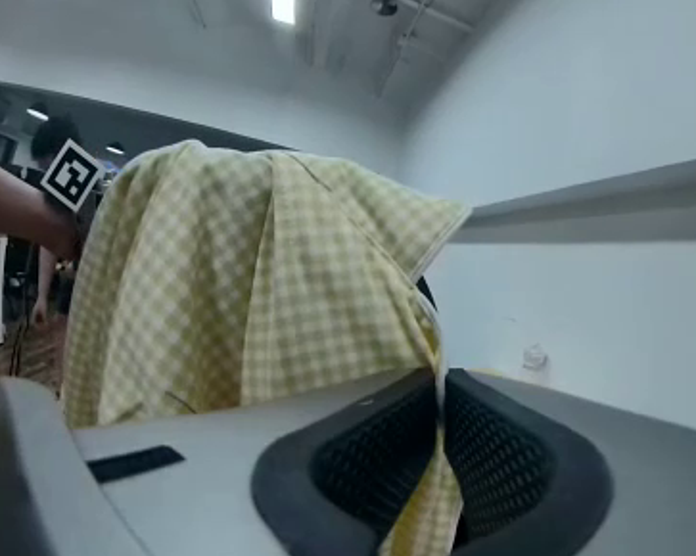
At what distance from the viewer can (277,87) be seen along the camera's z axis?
3.159 metres

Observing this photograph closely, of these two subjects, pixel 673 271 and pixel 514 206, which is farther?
pixel 514 206

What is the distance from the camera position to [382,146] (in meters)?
3.373

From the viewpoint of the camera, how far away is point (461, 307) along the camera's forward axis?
1.585 metres

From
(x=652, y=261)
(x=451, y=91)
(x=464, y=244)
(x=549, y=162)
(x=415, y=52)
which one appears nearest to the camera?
(x=652, y=261)

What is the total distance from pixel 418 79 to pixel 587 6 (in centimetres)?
239.1

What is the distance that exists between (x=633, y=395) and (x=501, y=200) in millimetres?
897

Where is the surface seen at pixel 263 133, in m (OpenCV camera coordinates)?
(-1.061, -1.623, 3.235)

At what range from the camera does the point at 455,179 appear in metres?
1.596

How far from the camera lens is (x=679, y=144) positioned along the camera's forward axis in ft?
1.037

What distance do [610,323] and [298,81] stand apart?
3861 millimetres

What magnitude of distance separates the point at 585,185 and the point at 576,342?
1.731 ft

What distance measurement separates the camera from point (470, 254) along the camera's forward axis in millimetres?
1534

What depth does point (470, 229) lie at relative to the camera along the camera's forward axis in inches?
61.35

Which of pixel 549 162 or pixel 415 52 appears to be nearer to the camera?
pixel 549 162

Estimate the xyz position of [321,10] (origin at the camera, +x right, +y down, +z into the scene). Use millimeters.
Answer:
(-453, -2451, 2142)

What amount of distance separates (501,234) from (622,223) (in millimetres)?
661

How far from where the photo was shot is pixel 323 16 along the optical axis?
2221 mm

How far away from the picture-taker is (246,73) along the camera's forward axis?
121.97 inches

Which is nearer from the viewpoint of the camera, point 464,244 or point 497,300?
point 497,300

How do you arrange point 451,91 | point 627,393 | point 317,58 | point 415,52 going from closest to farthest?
point 627,393
point 451,91
point 415,52
point 317,58

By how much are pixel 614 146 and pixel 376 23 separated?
2666 millimetres

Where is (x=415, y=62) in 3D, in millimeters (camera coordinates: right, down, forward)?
(533, -2123, 2340)
